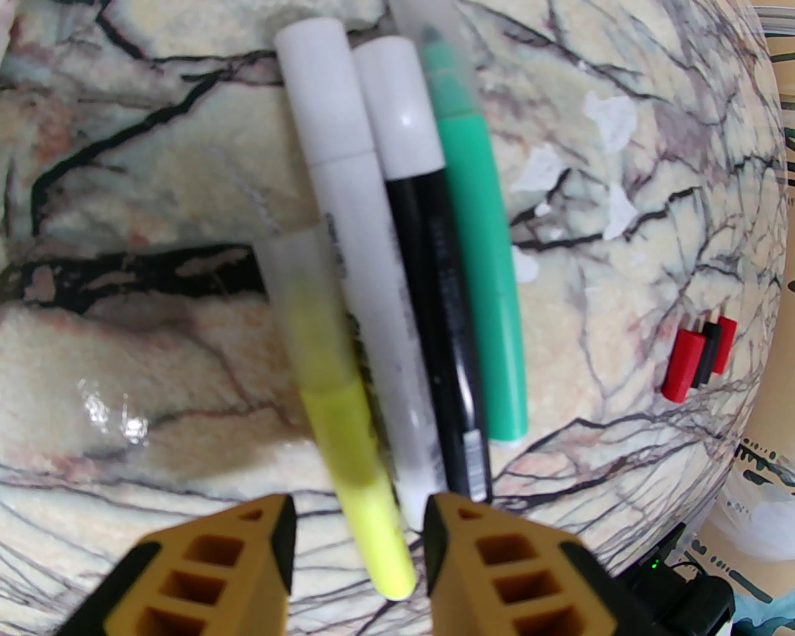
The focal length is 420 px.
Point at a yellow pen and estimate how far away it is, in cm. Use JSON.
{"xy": [296, 261], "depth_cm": 8.4}
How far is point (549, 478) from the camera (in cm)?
15.2
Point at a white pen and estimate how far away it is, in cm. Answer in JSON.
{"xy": [313, 49], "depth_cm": 7.0}
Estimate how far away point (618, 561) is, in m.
0.243
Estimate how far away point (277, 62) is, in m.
0.080
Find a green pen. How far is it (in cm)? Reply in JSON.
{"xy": [429, 23], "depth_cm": 8.4}
